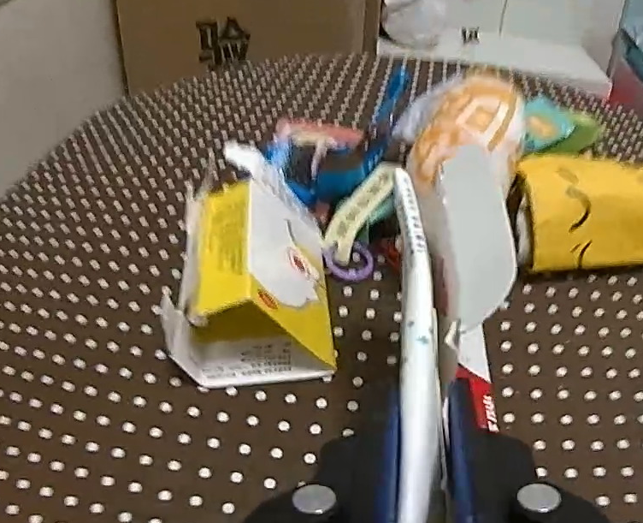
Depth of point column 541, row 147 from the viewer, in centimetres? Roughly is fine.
Its depth is about 27 centimetres.
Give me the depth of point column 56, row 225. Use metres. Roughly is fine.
Close to 0.28 metres.
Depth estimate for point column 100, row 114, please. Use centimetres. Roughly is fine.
It's 38 centimetres away.
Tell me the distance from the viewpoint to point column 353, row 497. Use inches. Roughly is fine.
Roughly 3 inches from the viewpoint.
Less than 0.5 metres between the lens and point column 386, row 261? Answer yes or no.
Yes.
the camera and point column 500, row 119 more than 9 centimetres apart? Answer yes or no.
Yes.
